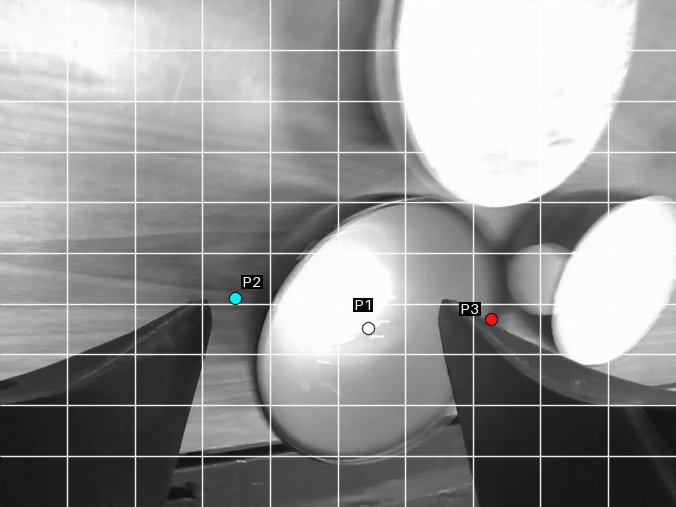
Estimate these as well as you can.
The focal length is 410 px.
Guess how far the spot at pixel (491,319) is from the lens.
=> 21 cm
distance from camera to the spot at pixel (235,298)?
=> 21 cm
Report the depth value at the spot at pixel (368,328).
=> 22 cm
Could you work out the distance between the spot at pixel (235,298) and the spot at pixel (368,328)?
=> 7 cm
